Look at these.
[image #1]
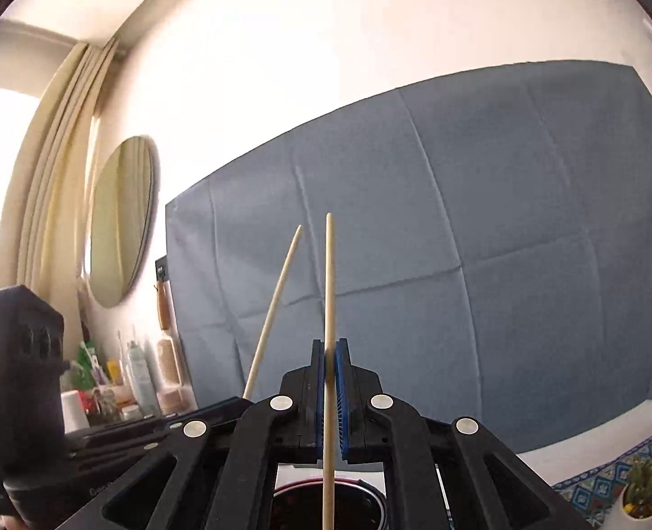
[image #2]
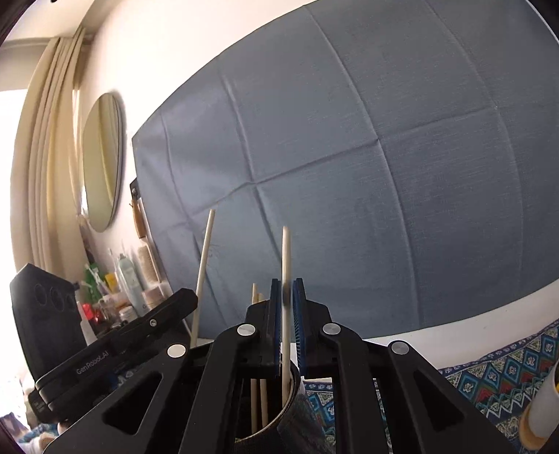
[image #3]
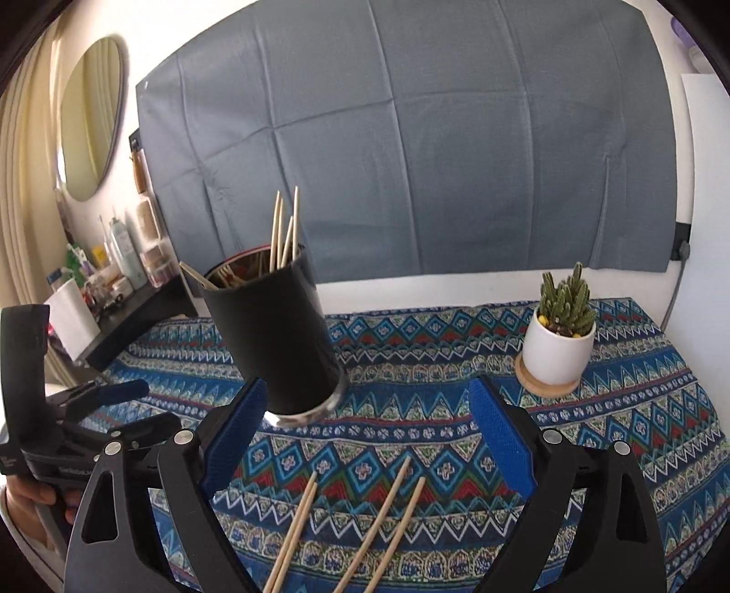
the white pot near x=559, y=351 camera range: 21.2 cm
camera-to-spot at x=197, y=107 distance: 38.6 cm
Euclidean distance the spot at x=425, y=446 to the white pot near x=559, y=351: 15.1 cm
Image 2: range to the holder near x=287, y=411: 9.1 cm
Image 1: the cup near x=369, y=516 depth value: 14.7 cm
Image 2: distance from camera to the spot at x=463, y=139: 21.2 cm
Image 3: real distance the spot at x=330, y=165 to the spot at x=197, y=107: 32.7 cm
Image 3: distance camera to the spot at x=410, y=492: 19.0 cm
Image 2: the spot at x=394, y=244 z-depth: 28.8 cm
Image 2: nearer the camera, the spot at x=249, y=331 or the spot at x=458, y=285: the spot at x=249, y=331
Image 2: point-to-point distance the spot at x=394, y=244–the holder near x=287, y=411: 26.3 cm
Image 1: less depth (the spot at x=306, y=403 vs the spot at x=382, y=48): the spot at x=306, y=403
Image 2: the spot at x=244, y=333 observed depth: 7.6 cm
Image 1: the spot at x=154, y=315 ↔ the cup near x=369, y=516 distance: 66.5 cm
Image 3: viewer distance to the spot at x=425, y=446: 22.7 cm
